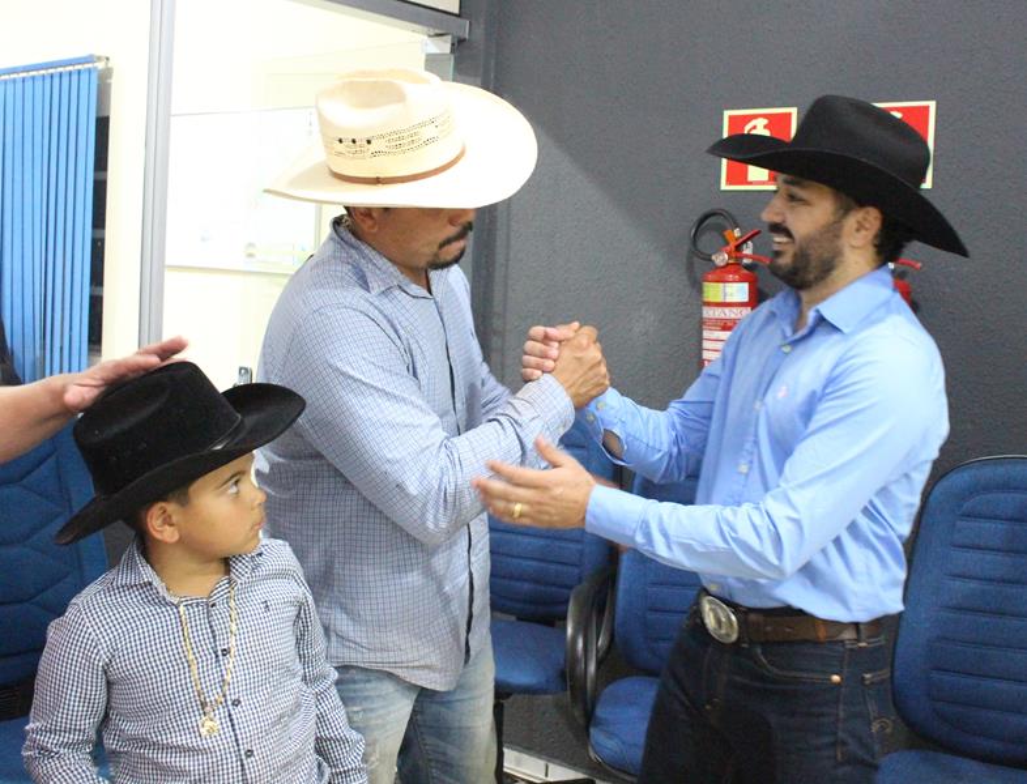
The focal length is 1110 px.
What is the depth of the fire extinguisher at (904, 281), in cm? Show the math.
Edge pixels: (915, 260), (912, 311)
True span ~ 12.5 cm
Apparent span = sqrt((915 - 912)**2 + (311 - 260)**2) = 51 px
Distance from the camera = focal length * true span / apparent span = 1110 * 12.5 / 51 = 272.1 cm
